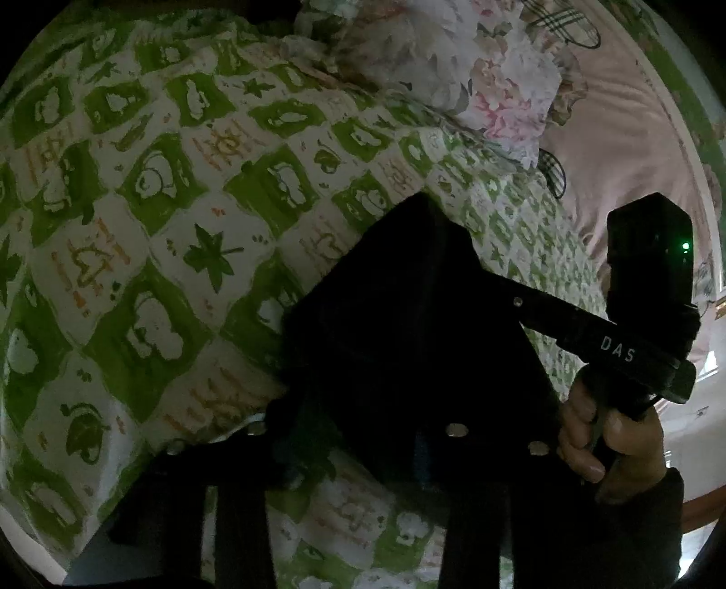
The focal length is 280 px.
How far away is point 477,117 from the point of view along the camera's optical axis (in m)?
0.254

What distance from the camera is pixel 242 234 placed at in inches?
4.31

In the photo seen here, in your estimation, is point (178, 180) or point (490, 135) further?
point (490, 135)

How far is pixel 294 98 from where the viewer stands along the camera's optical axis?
15.4cm

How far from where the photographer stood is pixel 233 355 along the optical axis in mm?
95

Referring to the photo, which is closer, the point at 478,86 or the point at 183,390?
the point at 183,390

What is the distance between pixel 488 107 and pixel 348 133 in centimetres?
20.9

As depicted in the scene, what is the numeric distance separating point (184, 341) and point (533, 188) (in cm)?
49.6

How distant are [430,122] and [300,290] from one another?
0.259 meters

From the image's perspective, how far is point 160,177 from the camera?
0.295ft

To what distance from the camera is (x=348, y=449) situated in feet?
0.366

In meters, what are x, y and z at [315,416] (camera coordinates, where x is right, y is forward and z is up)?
(-0.018, 0.109, -0.047)

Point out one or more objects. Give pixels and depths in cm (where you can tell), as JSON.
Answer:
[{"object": "green-and-white bedsheet", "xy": [150, 236], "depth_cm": 8.3}, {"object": "floral quilt", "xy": [454, 59]}, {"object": "black pants", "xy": [399, 326]}]

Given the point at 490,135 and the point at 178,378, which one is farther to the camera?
the point at 490,135

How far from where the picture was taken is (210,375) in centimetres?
8.7

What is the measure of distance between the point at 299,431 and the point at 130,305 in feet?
0.265

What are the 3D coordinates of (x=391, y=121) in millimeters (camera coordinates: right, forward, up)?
(31, 215, 167)

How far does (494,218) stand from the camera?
0.269 meters
